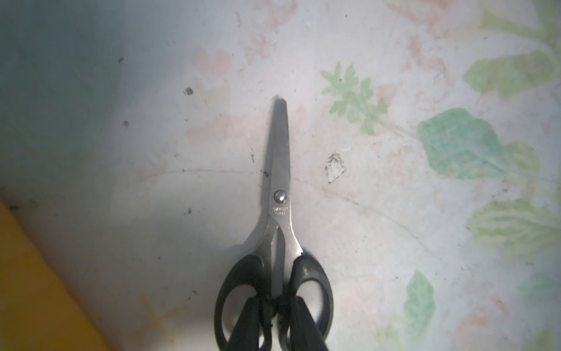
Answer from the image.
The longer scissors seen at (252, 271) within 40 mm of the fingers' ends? Yes.
